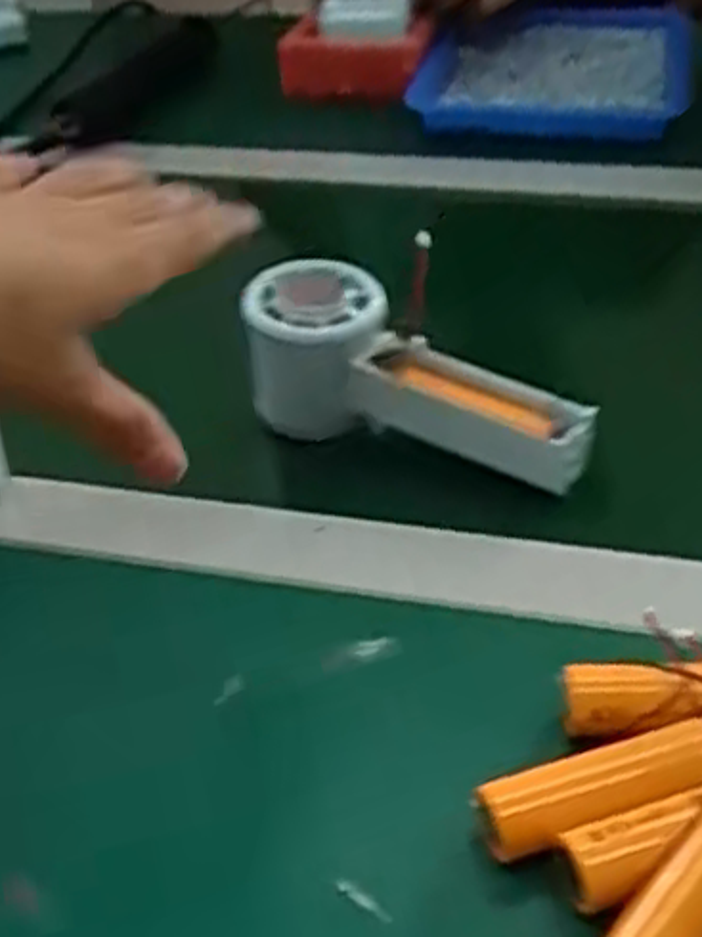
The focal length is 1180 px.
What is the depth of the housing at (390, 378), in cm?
49.5
